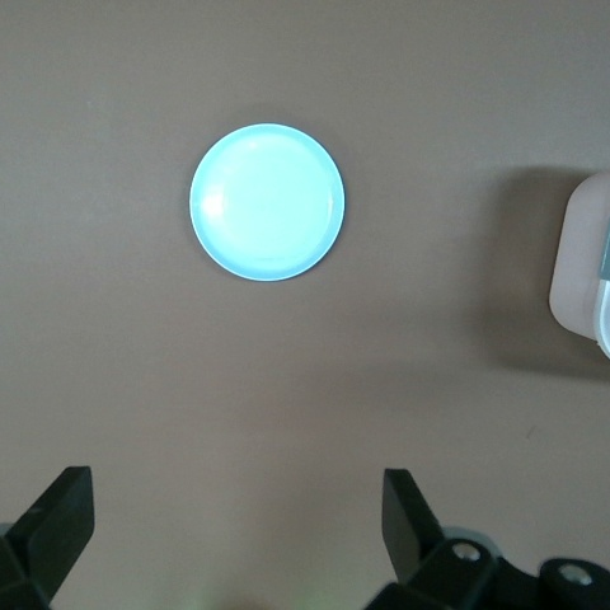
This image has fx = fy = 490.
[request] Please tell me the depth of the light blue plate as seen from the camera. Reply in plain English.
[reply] The camera sees the light blue plate at a depth of 23.7 inches.
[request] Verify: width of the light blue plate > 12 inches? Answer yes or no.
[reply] no
